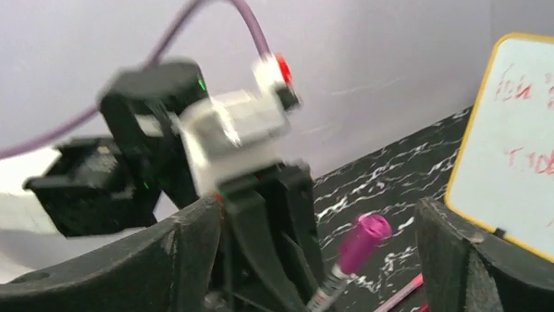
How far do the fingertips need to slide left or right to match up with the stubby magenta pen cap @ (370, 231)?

right: 2.4 cm

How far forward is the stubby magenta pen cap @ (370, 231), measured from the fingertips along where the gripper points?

1.3 cm

